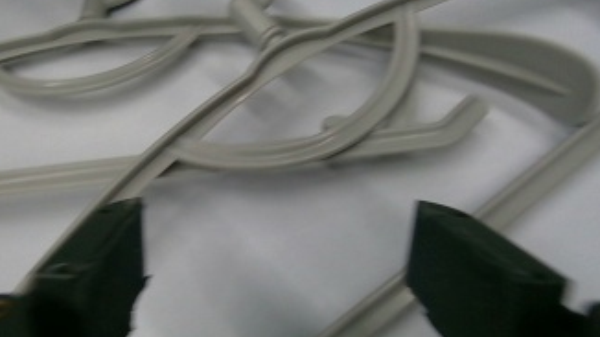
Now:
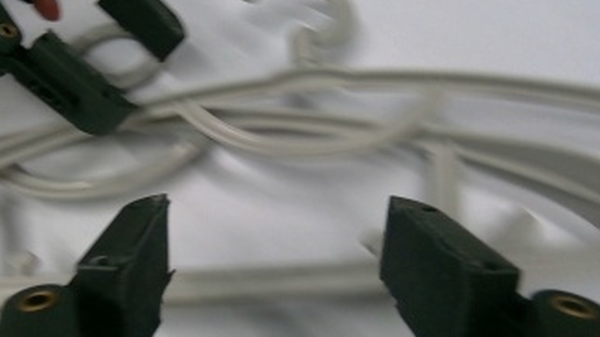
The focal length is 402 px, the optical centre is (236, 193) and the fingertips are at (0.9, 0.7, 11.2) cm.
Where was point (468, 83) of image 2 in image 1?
out of view
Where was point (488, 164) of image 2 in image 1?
[441, 58]
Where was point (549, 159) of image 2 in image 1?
[499, 47]
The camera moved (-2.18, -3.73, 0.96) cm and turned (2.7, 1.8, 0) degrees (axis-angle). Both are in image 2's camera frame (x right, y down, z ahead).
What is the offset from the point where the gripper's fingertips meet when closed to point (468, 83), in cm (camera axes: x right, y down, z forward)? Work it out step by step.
Match in image 1: out of view, so can't triangulate
Depth by eye ≈ 20.2 cm
Right of the camera ≈ 11.8 cm
Down from the camera ≈ -5.6 cm
From the fingertips = (right, down, depth) - fingertips = (11.8, -5.6, 20.2) - (0.9, 0.7, 11.2) = (10.9, -6.3, 9.0) cm
Between the fingers? no
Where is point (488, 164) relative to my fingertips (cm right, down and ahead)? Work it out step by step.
Match in image 1: (441, 58)
Lens distortion: small
Corrected for the turn = (441, 58) rotated by (-2.7, -1.8, 0) degrees = (423, 81)
Disparity in y = 81 - 164 = -83 px
Pixels from centre = 81 - 193 = -112 px
Depth = (focal length × move down - pixels from centre × move ahead) / disparity = (402 × (-3.73) - (-112) × 0.96) / (-83) = (-1499.46 - (-107.52)) / (-83) = -1391.94 / (-83) = 16.8 cm
Right of the camera = (x - centre x) × depth / focal length = (488 - 236) × 16.8 / 402 = 10.5 cm
Down from the camera = (y - centre y) × depth / focal length = (164 - 193) × 16.8 / 402 = -1.2 cm
From the fingertips = (right, down, depth) - fingertips = (10.5, -1.2, 16.8) - (0.9, 0.7, 11.2) = (9.6, -1.9, 5.6) cm
Between the fingers? no
